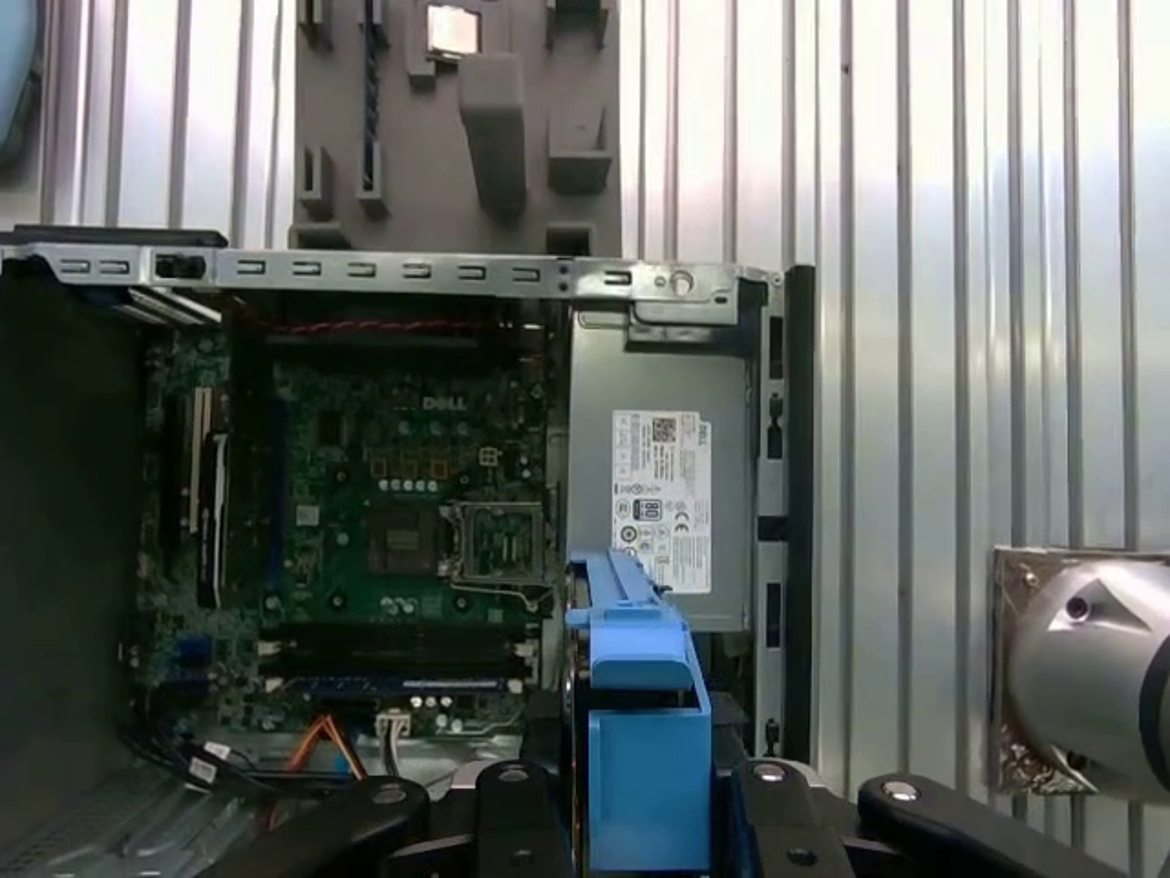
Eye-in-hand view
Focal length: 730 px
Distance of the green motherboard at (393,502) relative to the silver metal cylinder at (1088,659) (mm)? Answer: ~421 millimeters
